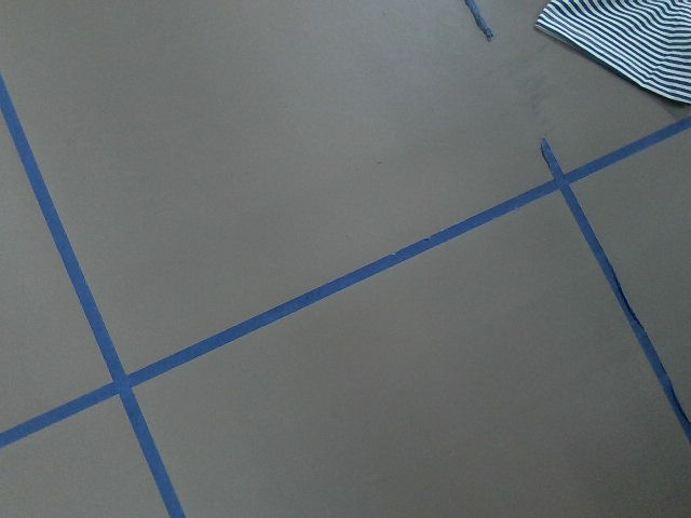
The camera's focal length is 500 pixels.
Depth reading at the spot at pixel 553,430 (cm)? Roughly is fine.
41
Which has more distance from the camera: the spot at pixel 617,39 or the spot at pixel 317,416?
spot at pixel 617,39
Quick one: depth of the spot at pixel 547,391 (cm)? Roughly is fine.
42
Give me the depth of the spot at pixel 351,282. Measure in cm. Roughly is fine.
41
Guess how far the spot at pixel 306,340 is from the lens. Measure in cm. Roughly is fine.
40
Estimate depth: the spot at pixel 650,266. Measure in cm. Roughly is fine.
44
